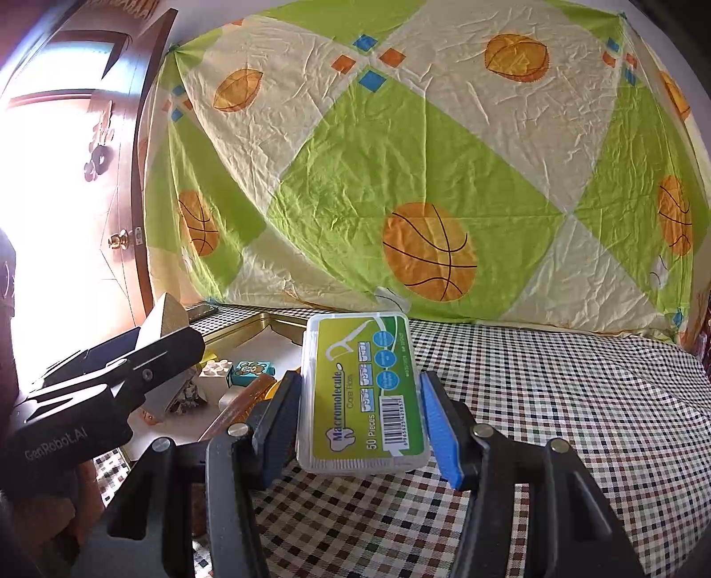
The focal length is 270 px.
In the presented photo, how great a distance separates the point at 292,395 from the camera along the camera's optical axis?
100mm

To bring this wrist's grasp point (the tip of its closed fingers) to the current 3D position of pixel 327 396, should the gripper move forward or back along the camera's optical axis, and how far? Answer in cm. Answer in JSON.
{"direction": "back", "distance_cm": 2.4}

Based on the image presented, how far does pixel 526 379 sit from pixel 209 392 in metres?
0.366

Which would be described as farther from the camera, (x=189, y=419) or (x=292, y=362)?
(x=292, y=362)

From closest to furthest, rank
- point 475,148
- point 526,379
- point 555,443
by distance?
point 555,443
point 526,379
point 475,148

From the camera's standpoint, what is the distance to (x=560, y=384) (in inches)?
10.30

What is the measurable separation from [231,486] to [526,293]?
0.455 metres

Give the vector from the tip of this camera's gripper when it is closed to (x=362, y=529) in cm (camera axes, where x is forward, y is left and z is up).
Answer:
(0.6, -0.2, -11.0)

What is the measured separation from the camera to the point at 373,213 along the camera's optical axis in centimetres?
42.2

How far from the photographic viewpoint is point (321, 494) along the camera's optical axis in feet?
0.538

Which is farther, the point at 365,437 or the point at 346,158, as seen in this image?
the point at 346,158

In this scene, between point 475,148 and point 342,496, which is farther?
point 475,148

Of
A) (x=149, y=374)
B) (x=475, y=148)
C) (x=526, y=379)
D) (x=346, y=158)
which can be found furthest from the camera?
(x=346, y=158)

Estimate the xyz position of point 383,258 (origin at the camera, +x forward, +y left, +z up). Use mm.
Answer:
(438, -40, 77)

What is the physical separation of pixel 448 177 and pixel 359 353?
358 millimetres

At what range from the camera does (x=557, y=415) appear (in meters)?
0.214

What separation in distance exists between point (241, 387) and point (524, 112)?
55.1 centimetres

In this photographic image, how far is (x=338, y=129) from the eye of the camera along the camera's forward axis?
15.39 inches

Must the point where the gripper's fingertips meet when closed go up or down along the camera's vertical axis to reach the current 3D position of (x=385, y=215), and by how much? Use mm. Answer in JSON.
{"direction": "up", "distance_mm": 181}

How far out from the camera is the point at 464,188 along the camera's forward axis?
366 mm

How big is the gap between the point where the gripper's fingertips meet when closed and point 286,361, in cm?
24.1

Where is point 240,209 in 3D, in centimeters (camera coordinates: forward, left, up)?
(51.0, 24.9, 20.4)

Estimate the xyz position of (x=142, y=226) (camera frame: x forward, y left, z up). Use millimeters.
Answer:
(598, 644, 239)

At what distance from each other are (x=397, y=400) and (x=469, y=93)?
461 millimetres

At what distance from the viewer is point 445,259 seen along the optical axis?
0.409 metres

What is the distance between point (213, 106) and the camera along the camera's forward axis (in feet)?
1.402

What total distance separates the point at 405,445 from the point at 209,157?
667 mm
